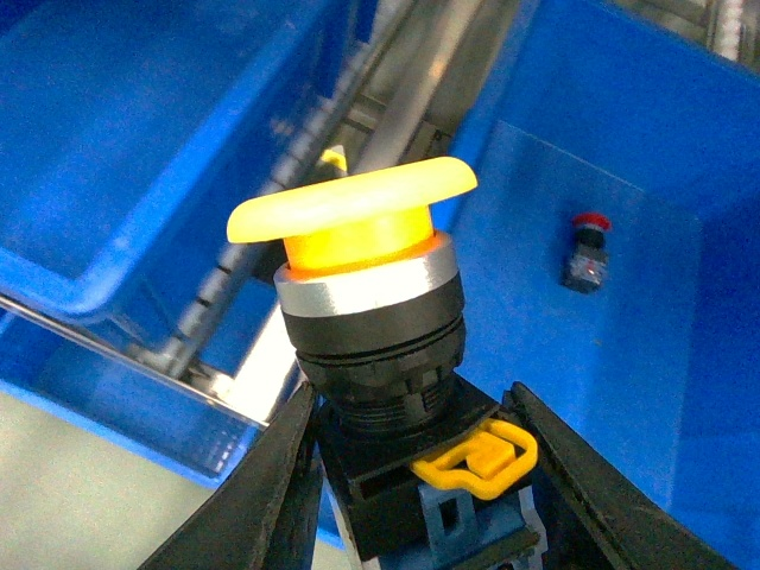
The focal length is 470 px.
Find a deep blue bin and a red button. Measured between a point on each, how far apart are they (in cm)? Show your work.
Deep blue bin: at (665, 358), depth ~ 45.7 cm
Red button: at (588, 252), depth ~ 45.8 cm
Difference in the image plane ~ 12.8 cm
Depth difference = 45.8 - 45.7 = 0.1 cm
Total distance = sqrt(difference in the image plane**2 + depth difference**2) = sqrt(12.8**2 + 0.1**2) = 12.8 cm
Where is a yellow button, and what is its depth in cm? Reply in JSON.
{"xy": [353, 214], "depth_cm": 6.8}
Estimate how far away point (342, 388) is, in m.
0.076
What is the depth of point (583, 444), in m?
0.076
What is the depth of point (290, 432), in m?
0.078
